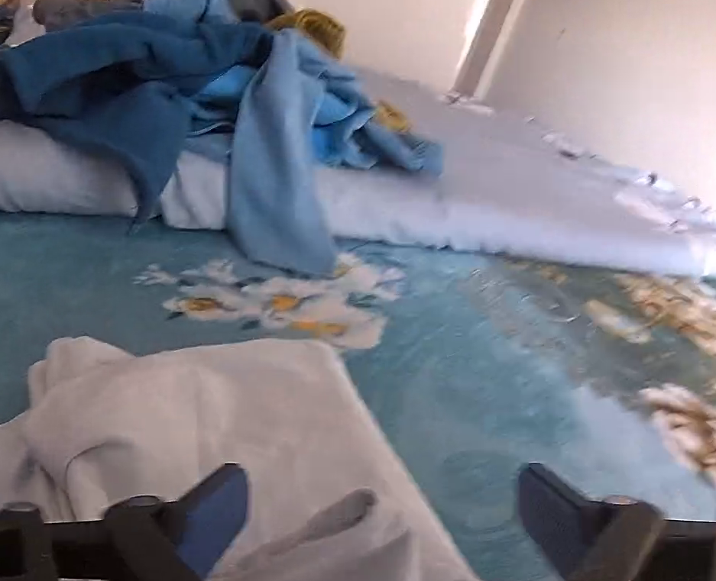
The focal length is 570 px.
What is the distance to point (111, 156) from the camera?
1.355 ft

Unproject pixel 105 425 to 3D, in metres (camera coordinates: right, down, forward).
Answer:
(-0.096, 0.049, 0.197)

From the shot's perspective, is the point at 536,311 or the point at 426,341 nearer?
the point at 426,341

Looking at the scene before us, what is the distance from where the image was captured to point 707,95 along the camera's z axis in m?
2.194

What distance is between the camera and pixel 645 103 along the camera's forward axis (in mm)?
2522

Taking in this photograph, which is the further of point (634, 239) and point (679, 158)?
point (679, 158)

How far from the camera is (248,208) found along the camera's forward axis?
0.470 metres

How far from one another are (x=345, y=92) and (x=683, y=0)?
2.677m

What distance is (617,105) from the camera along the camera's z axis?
2679 mm

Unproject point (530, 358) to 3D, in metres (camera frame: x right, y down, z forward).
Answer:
(0.144, 0.056, 0.461)

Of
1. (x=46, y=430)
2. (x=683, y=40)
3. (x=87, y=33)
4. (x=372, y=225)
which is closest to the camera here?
(x=46, y=430)

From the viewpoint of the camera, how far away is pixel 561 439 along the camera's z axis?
372mm

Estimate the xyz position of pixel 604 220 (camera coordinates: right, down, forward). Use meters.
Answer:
(0.358, -0.107, 0.777)

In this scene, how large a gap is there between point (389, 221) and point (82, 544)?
0.493 m

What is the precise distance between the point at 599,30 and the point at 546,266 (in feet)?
9.083

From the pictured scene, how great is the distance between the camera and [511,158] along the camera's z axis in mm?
878

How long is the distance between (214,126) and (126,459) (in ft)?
1.235

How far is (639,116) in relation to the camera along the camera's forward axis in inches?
100.67

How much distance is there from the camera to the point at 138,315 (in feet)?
1.190

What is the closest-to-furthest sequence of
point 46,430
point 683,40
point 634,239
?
point 46,430
point 634,239
point 683,40

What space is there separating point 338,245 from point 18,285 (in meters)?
0.292

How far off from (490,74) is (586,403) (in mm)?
3560

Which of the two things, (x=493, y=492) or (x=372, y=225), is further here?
(x=372, y=225)
